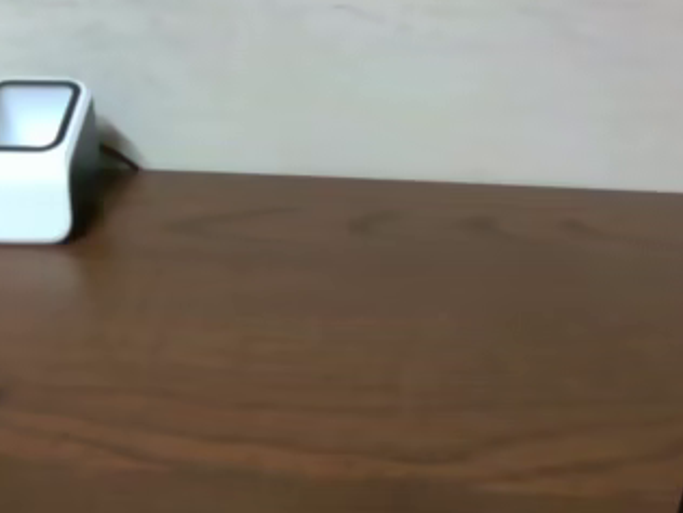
Can you tell how far the spot at column 617, row 375 is from the camera (mm)? A rough figure will do. Format: JSON
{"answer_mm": 382}
Can you tell how far the spot at column 106, row 427 is from the camera (mm)? A rough figure will do. Format: JSON
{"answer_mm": 330}
Can you tell how far the spot at column 68, row 37 is from the camera (mm)? A rough figure will do. Format: JSON
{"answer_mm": 550}
Can you tell how far the spot at column 502, row 483 is from the camera (mm)? A rough figure will do. Format: JSON
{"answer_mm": 311}
Can you tell how far the spot at column 314, row 245 is from the camera (mm)? A rough figure will do. Format: JSON
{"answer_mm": 495}
Can you tell how far the spot at column 524, row 68 is from the camera (mm)? A rough figure will do. Format: JSON
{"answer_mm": 551}
What's the distance from my viewpoint to the spot at column 353, row 429 (mm)? A rough figure will do. Format: JSON
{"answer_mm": 337}
